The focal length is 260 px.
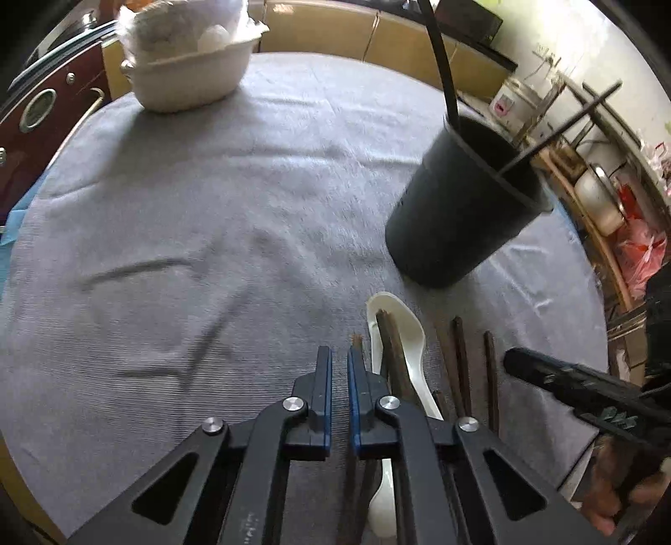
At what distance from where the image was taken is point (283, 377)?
13.5 cm

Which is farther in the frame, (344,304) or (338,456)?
(344,304)

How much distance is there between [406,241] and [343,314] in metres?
0.063

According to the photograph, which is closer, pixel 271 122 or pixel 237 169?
pixel 237 169

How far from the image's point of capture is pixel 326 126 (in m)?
0.239

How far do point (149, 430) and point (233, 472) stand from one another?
8.6 centimetres

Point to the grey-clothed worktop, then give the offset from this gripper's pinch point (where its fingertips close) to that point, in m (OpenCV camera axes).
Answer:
(168, 210), offset (-0.126, -0.094, 0.029)

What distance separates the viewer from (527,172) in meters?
0.122

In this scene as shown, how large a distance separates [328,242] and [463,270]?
0.309ft

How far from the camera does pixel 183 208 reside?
0.163 metres

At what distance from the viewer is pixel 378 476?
4.75 inches

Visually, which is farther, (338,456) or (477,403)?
(477,403)

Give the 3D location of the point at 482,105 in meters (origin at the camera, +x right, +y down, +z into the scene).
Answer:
(0.712, -0.886, 0.861)

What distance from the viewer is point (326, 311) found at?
0.512ft

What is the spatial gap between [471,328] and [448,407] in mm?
63

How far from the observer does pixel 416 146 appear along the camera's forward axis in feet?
0.859

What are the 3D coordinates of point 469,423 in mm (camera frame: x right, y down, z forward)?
(42, 42, 65)

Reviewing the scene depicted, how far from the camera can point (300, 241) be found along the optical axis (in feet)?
0.565
